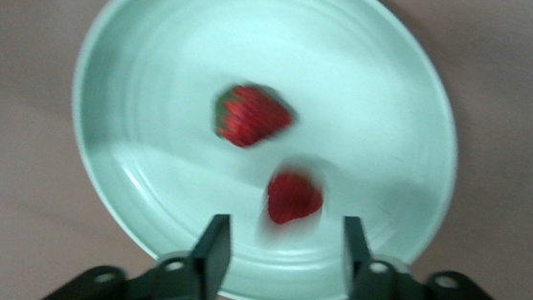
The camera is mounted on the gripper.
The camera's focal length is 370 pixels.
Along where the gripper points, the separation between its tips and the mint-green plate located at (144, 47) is 0.037 meters.
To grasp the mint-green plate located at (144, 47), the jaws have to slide left.
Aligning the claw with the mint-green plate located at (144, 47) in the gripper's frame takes 0.076 meters to the left and 0.091 meters up.
